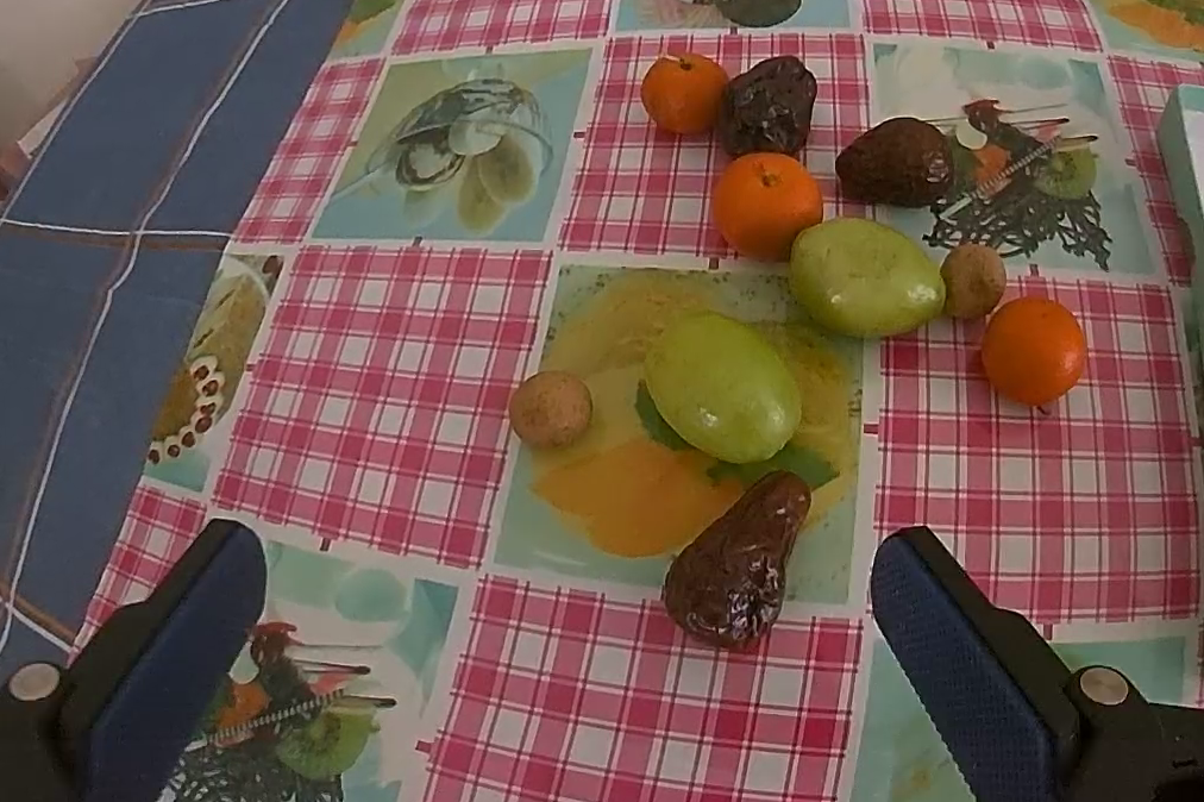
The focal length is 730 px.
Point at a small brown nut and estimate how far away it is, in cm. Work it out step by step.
Location: (552, 406)
Opposite edges: (508, 409), (591, 409)
Size in the image = 591 - 508 = 83 px
Real size ≈ 2.7 cm
Distance = focal length × real size / size in the image = 730 × 2.7 / 83 = 23.7 cm
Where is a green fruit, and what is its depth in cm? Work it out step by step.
Location: (717, 378)
Opposite edges: (663, 332), (783, 444)
Size in the image = √((783 - 663)² + (444 - 332)²) = 164 px
Real size ≈ 5.0 cm
Distance = focal length × real size / size in the image = 730 × 5.0 / 164 = 22.3 cm
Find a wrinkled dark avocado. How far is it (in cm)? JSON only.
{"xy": [725, 588], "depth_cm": 18.2}
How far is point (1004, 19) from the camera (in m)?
0.28
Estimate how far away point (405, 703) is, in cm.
20.9
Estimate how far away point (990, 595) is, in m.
0.18
